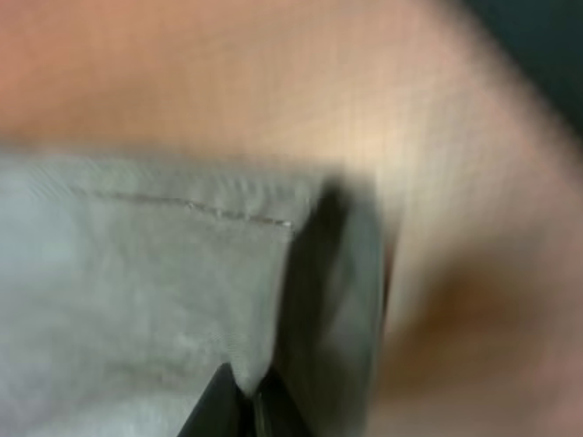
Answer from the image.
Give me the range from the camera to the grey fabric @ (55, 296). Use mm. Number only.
169
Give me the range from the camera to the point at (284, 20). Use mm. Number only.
156
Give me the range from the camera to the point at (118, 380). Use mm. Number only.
159
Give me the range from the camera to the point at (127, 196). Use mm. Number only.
164
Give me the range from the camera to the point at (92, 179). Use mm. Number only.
169
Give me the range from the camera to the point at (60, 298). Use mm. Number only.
169
